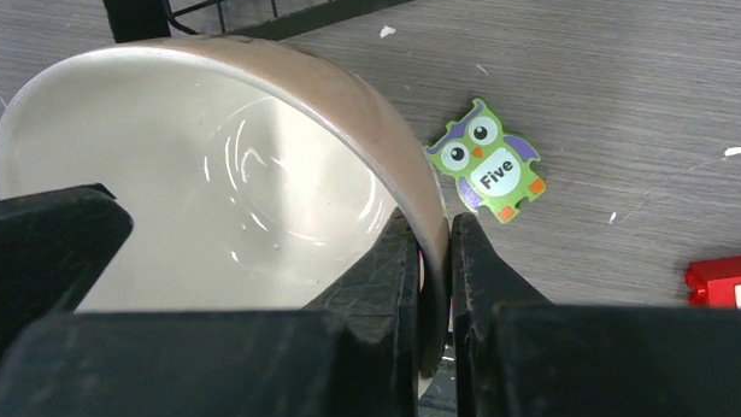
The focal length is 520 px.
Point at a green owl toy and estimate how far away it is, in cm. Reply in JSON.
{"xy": [486, 157], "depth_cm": 31.5}
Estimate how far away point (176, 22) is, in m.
0.324
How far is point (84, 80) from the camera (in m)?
0.116
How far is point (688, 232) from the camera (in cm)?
32.5
